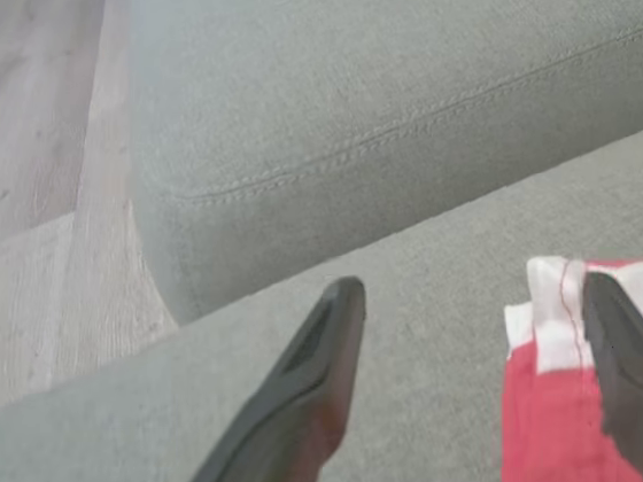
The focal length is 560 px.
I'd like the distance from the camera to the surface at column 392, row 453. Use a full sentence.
In camera coordinates, the surface at column 392, row 453 has a depth of 15.4 cm.

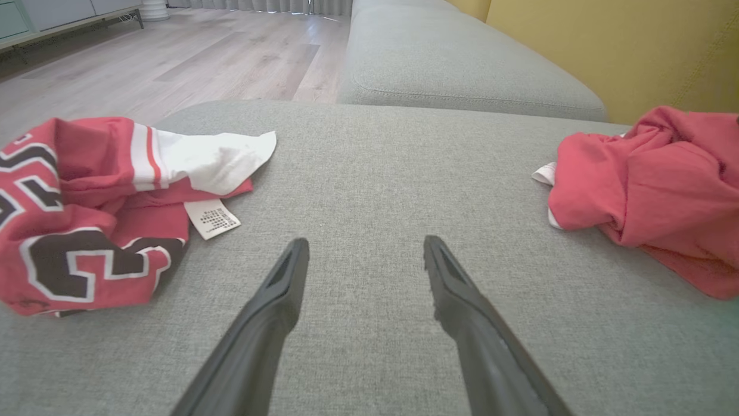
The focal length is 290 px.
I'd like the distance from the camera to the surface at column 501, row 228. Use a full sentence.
In camera coordinates, the surface at column 501, row 228 has a depth of 20.9 cm.

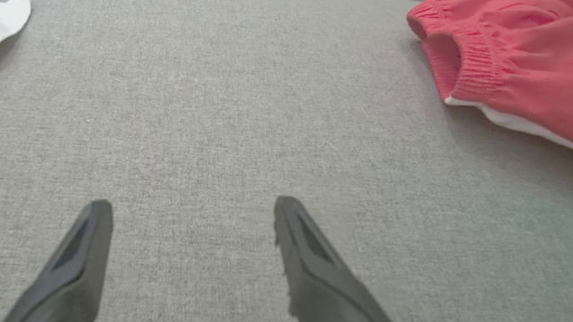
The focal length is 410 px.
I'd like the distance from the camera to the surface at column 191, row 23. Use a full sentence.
In camera coordinates, the surface at column 191, row 23 has a depth of 28.6 cm.

